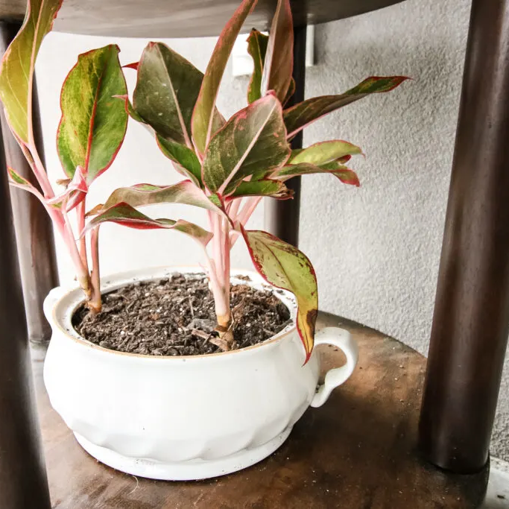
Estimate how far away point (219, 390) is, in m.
0.405
